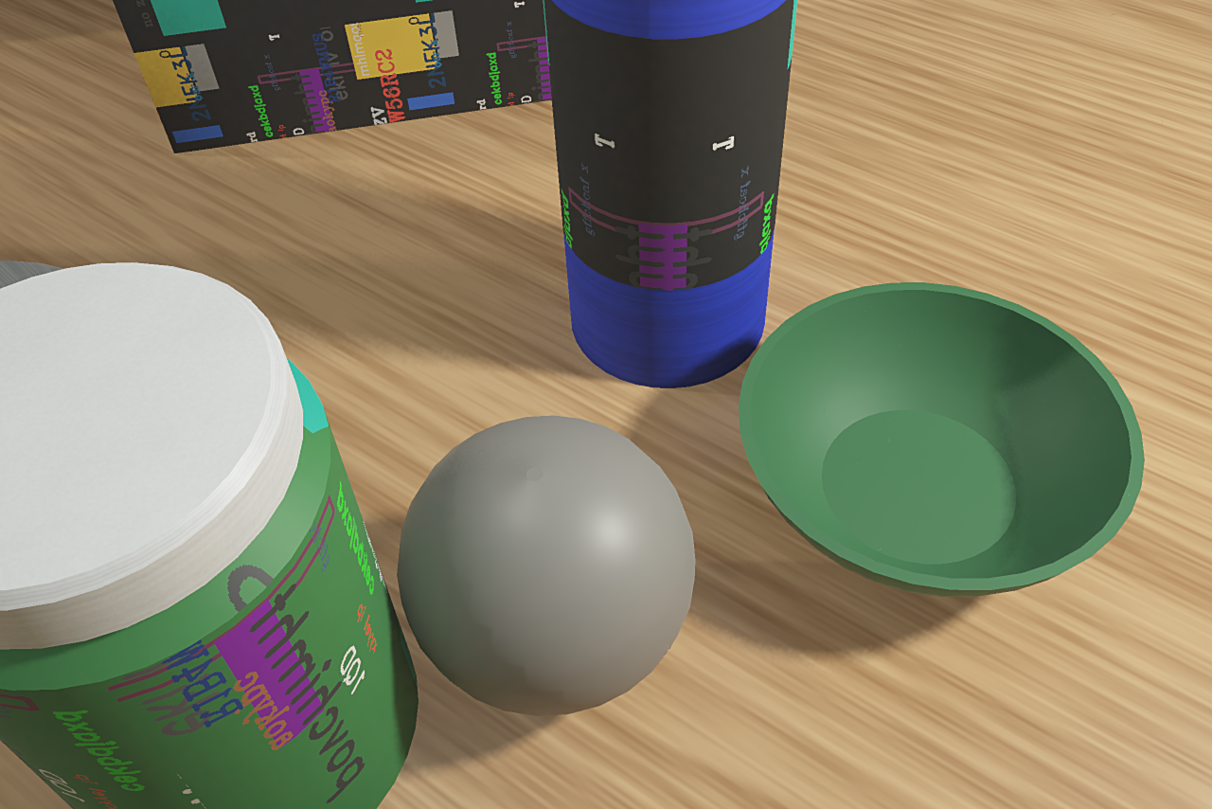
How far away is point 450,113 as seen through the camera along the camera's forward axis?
1.387 ft

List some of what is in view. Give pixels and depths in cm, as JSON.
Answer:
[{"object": "ball", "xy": [545, 566], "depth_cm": 22.4}]

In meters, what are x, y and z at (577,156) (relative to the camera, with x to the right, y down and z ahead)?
(-0.007, -0.062, 0.283)

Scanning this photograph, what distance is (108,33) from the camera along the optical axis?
0.469 metres

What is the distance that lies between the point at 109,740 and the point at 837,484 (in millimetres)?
189

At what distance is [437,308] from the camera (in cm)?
35.9

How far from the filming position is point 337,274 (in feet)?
1.215

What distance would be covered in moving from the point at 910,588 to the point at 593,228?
0.120 meters

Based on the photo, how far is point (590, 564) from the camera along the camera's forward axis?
226 millimetres

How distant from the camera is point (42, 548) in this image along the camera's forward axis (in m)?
0.162

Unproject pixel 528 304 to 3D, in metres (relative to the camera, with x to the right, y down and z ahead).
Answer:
(-0.024, -0.031, 0.358)

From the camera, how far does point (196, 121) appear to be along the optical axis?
40.6cm

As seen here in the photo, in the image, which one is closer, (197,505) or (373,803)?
(197,505)

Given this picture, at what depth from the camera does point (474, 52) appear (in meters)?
0.406

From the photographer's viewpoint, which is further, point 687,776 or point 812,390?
point 812,390

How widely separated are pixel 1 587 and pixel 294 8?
274 millimetres

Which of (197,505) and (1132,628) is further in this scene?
(1132,628)

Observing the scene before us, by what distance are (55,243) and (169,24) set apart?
0.273 feet
